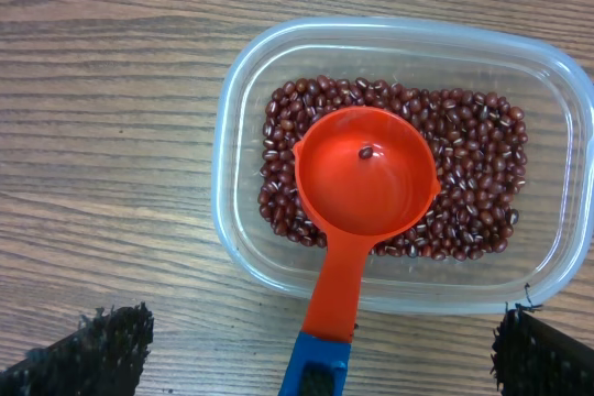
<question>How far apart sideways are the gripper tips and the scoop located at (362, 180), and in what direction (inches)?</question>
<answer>0.7 in right</answer>
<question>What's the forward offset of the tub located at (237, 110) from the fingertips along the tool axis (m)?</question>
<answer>About 0.076 m</answer>
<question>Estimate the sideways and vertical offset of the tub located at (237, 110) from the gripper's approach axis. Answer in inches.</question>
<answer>1.5 in left and 1.7 in up</answer>
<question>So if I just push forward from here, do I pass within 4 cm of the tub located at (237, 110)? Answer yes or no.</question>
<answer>No</answer>
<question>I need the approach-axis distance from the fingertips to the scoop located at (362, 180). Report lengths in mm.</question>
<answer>About 91 mm</answer>
